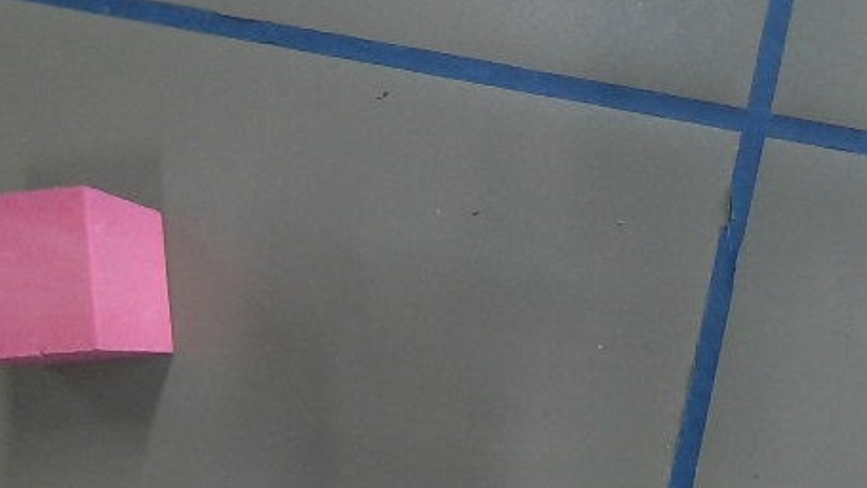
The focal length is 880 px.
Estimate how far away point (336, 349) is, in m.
0.383
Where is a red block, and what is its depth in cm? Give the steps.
Position in the image: (56, 273)
Edges: (48, 189), (57, 356)
Size in the image = √((57 − 48)² + (356 − 189)²) = 167 px
Physical size ≈ 6.3 cm
Depth = focal length × physical size / size in the image = 880 × 6.3 / 167 = 33.2 cm
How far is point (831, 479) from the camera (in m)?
0.372
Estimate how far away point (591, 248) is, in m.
0.377
